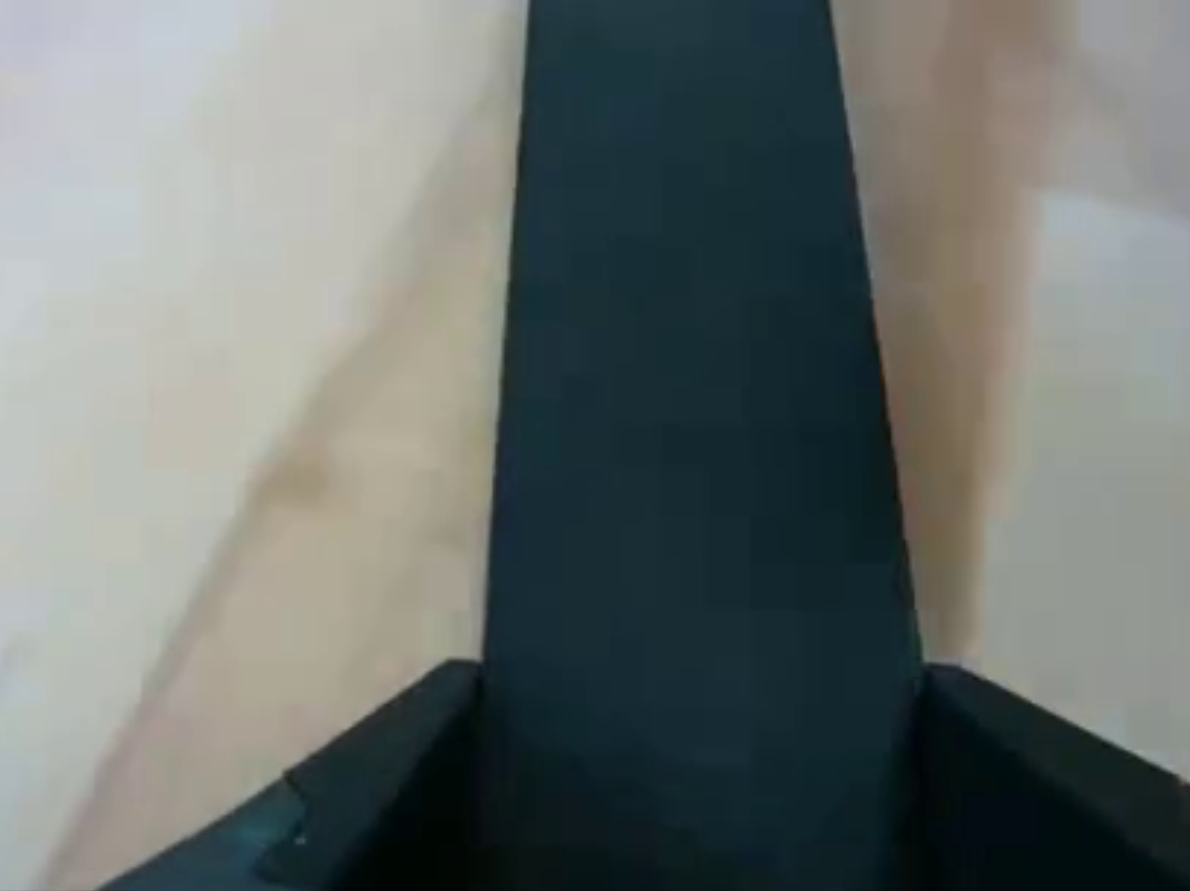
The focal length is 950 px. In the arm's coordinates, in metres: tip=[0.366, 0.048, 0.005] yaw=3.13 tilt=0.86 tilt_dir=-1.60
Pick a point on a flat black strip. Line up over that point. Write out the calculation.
Flat black strip: at (696, 587)
Spot straight below the gripper: (705, 703)
Offset right in the picture: about -0.001 m
Offset up in the picture: about 0.013 m
Picture right, in the arm's axes = (cos(yaw), sin(yaw)) = (cos(3.13), sin(3.13)) = (-1.000, 0.012)
Picture up, in the arm's axes = (-sin(yaw), cos(yaw)) = (-0.012, -1.000)
Move = offset right * picture right + offset up * picture up = -0.001 * (-1.000, 0.012) + 0.013 * (-0.012, -1.000) = (0.001, -0.013) m
Target = tip + move = (0.366, 0.048) + (0.001, -0.013) = (0.367, 0.035) m
Length of the move = sqrt(0.001^2 + (-0.013)^2) = 0.013 m
Already lined up (within 0.02 m)? 0.013 < 0.02, so yes
